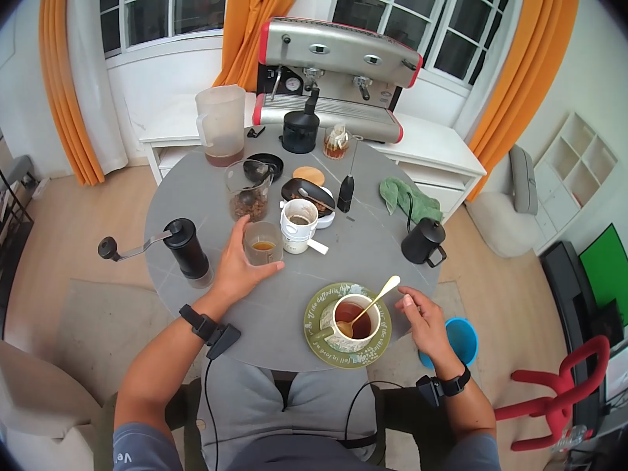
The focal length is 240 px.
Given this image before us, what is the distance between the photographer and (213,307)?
33.8 centimetres

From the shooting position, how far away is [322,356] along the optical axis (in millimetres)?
370

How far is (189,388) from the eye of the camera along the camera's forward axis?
49.4 cm

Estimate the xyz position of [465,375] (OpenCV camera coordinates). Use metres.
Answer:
(0.268, 0.247, 0.310)

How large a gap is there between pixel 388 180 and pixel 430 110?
3.710 feet

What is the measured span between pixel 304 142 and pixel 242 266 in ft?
1.57

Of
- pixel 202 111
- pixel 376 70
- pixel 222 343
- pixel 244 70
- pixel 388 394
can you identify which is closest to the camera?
pixel 222 343

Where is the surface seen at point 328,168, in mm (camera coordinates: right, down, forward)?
(42, -196, 691)

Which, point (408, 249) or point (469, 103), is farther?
point (469, 103)

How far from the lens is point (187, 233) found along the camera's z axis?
319mm

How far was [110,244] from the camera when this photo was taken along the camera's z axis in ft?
0.85

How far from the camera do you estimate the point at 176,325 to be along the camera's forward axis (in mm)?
302

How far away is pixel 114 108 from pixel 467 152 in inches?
86.82

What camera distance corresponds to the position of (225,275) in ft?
1.21

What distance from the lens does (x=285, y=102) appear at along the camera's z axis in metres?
0.84

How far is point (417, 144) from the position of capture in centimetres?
110.2

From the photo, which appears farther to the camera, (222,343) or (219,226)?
(219,226)

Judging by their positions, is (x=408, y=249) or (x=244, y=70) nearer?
(x=408, y=249)

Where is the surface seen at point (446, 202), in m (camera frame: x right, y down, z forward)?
(0.815, -0.202, 1.322)

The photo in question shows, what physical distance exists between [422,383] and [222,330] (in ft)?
1.18

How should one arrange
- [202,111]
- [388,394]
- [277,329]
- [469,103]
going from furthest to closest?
[469,103]
[388,394]
[202,111]
[277,329]

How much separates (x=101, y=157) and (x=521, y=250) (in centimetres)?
325.5

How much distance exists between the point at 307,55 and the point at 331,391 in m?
1.01
